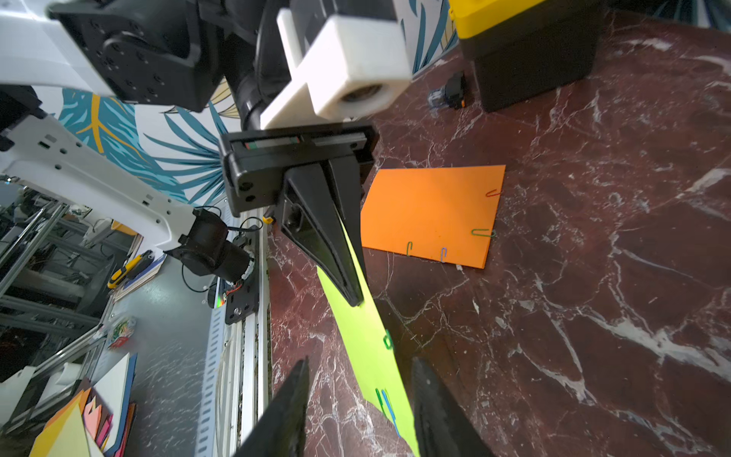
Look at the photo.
Q: Report fingertip-to-green paperclip at (388, 340) range. (Unit: cm) Don't use digits.
A: five centimetres
Q: From the fingertips, how far forward (along the gripper axis) is the orange sheet at (431, 213) in cm? Don't use digits.
A: twenty-eight centimetres
Q: how far is the orange sheet at (431, 213) off the gripper centerline, left or right in cm? Don't use digits.
A: right by ten centimetres
